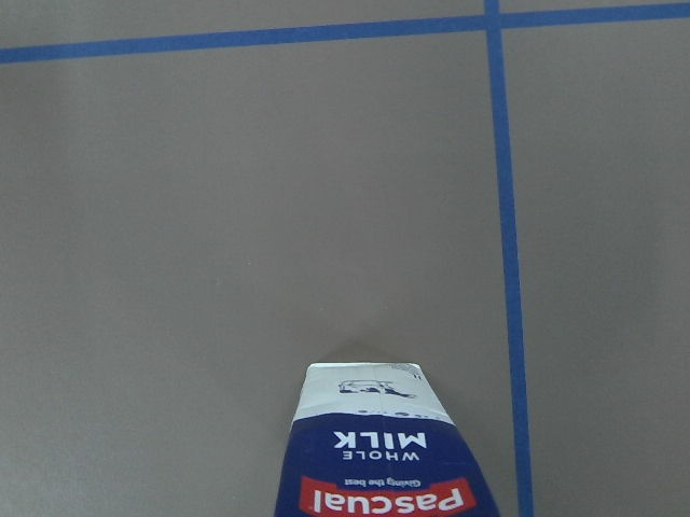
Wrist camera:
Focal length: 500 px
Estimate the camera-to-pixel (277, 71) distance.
The distance between the lens and pixel (277, 71) is 32.9 centimeters.
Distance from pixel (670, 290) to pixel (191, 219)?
The Euclidean distance from pixel (191, 219) to pixel (670, 290) measures 32.2 centimeters.
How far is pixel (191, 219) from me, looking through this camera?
The z-distance from the camera to pixel (191, 219) is 33.1 centimeters.
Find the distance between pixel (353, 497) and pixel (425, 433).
The distance of pixel (353, 497) from pixel (425, 433) is about 4.8 centimeters.
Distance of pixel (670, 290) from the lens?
Relative to the camera, pixel (670, 290) sits at a depth of 33.4 centimeters.
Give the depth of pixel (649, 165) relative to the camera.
The z-distance from the camera to pixel (649, 165) is 33.2 centimeters.
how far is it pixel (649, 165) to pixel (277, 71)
The straight-line distance between pixel (649, 165) and pixel (277, 71) is 25.4 centimeters.
